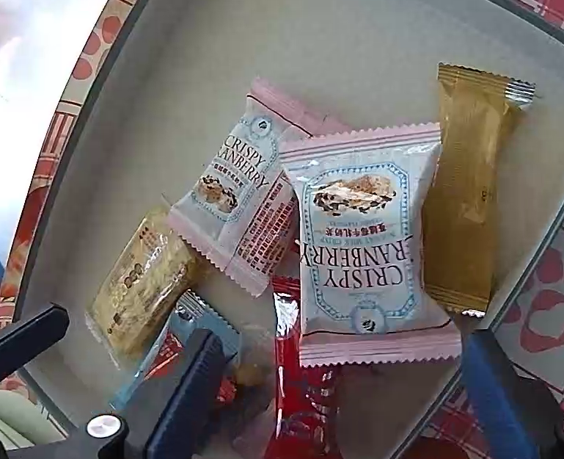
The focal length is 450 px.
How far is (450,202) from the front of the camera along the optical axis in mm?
158

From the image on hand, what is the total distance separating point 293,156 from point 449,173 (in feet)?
0.191

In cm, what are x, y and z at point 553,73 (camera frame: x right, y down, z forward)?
(10.7, -6.3, 14.9)

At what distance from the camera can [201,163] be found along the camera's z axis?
8.27 inches

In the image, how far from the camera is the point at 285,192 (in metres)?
0.177

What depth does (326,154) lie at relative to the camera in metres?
0.145

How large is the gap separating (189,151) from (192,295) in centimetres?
6.7

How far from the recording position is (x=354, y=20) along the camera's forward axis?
0.592 ft

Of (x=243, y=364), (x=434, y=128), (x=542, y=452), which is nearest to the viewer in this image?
(x=542, y=452)

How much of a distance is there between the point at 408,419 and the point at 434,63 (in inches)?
5.92

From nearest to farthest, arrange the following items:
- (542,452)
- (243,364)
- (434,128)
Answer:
(542,452) → (434,128) → (243,364)

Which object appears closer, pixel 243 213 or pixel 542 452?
pixel 542 452

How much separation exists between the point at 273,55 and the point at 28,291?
18.5cm

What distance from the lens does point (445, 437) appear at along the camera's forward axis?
17.8 cm

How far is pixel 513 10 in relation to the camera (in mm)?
133

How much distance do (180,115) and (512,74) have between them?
153 mm

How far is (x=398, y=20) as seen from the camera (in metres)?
0.174

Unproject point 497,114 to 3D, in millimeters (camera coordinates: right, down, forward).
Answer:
(78, -42, 149)

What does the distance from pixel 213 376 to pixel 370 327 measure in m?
0.056

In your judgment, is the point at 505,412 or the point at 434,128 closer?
the point at 505,412

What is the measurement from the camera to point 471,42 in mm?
163

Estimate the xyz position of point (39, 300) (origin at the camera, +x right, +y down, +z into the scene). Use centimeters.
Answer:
(-14.6, 4.2, 24.0)

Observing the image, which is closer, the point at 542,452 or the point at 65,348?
the point at 542,452
